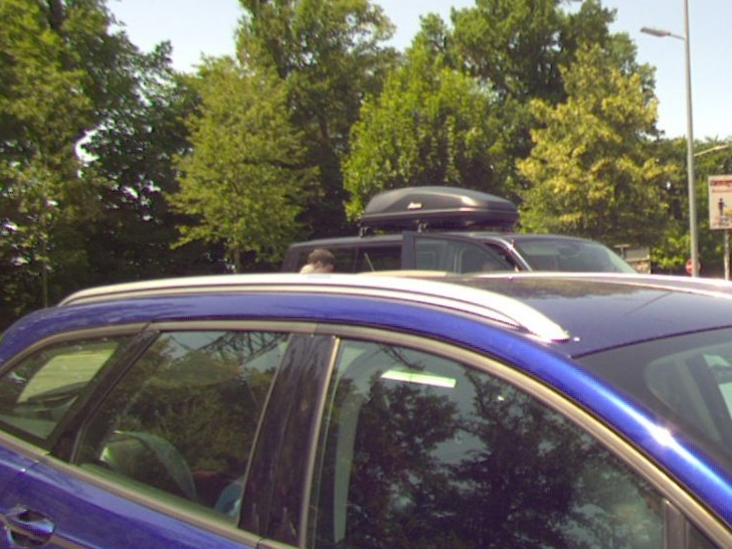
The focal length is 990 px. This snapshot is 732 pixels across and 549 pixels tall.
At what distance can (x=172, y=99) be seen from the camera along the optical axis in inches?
1731

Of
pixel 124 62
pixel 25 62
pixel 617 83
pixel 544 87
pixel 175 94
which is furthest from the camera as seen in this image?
pixel 544 87

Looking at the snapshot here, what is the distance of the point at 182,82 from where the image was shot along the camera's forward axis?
165ft

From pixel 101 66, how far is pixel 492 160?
14876 mm

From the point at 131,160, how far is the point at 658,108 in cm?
2231

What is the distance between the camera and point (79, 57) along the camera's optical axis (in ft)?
124

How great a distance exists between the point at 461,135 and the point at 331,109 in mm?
16465

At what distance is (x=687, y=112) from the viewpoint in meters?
26.0

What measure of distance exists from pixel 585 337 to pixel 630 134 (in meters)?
23.2

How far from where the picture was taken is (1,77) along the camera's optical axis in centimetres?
3005

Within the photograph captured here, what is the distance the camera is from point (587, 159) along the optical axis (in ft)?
79.9

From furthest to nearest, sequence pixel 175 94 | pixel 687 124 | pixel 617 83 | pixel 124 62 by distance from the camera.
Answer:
pixel 175 94
pixel 124 62
pixel 687 124
pixel 617 83

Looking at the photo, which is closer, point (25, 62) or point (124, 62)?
point (25, 62)

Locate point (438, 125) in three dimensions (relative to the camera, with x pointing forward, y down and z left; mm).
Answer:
(34971, -5069, -2627)

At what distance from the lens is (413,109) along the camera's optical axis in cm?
3522

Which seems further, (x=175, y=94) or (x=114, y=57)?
(x=175, y=94)

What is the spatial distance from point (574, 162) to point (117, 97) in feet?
79.0

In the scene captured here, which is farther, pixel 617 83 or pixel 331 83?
pixel 331 83

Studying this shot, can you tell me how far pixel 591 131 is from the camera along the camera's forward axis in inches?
912

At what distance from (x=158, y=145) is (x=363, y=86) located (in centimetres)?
1411

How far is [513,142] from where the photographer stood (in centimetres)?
6810

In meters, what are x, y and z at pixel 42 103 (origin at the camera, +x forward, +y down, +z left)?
(27.54, -4.29, 8.14)

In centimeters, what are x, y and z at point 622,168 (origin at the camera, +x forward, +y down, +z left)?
(2285, -245, -607)
